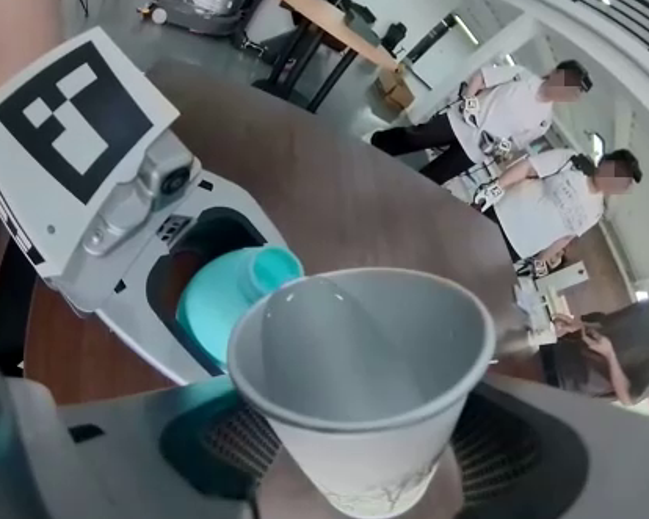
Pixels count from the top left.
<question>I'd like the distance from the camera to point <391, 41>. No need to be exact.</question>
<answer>I'd estimate 442 cm.</answer>
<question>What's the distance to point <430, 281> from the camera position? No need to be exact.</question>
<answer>Around 8 cm.</answer>
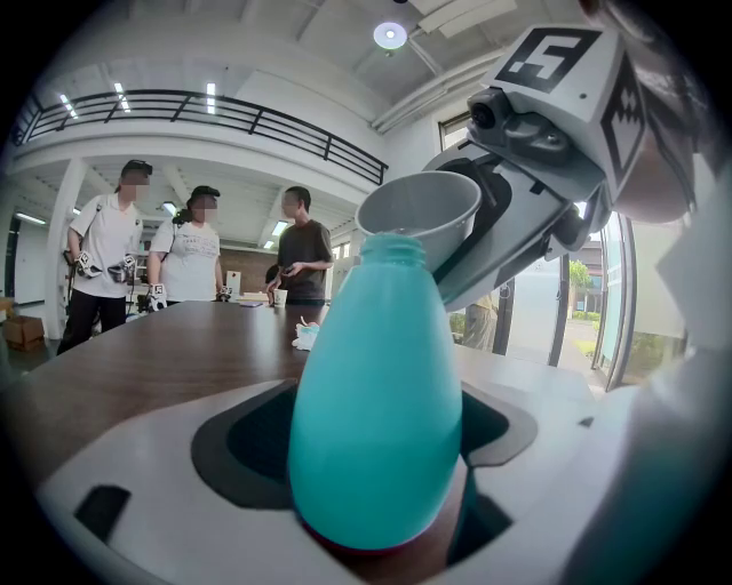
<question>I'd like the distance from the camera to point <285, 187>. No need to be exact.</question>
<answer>I'd estimate 232 cm.</answer>
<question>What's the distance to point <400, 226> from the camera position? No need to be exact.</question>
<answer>Around 14 cm.</answer>
